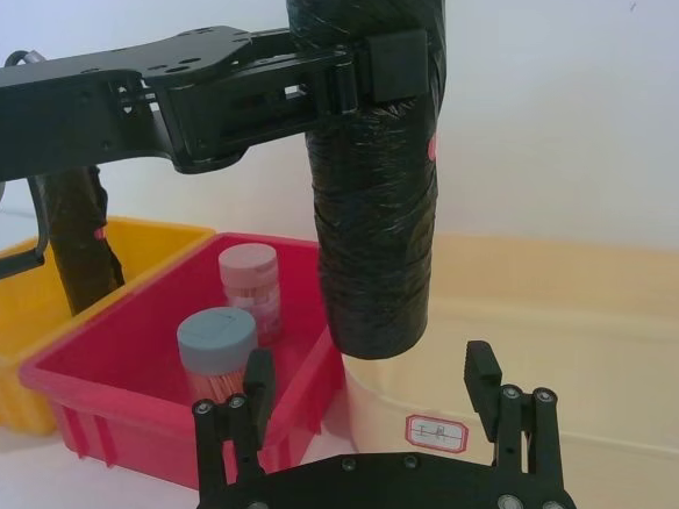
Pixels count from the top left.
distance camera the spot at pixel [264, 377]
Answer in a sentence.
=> The camera is 0.159m from the spot at pixel [264, 377].
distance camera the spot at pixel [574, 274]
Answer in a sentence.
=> It's roughly 0.429m from the lens.
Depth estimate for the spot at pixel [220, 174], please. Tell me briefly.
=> Depth: 0.560m.
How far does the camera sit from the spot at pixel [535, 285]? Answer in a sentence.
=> That's 0.446m.
